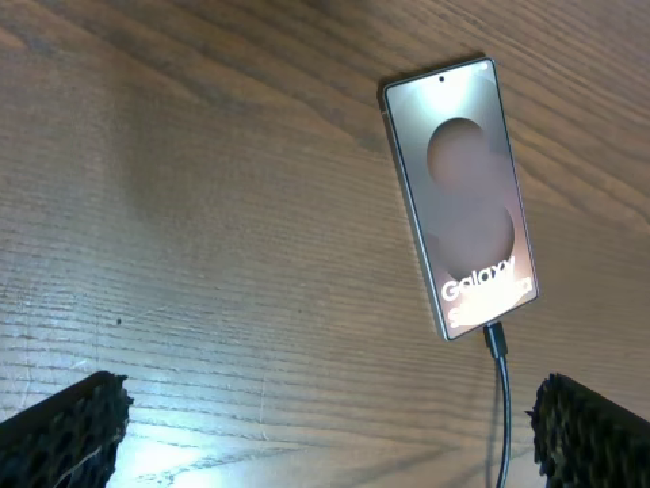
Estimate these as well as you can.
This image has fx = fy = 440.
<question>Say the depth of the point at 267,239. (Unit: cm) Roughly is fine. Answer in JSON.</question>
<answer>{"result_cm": 24}</answer>
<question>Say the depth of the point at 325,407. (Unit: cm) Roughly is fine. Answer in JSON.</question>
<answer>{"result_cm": 26}</answer>
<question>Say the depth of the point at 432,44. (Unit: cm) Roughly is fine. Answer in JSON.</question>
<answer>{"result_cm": 26}</answer>
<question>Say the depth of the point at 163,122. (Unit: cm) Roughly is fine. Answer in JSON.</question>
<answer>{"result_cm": 21}</answer>
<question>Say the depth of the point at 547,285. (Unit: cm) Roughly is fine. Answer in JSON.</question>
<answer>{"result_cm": 31}</answer>
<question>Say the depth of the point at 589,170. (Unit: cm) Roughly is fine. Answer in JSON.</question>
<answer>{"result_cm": 31}</answer>
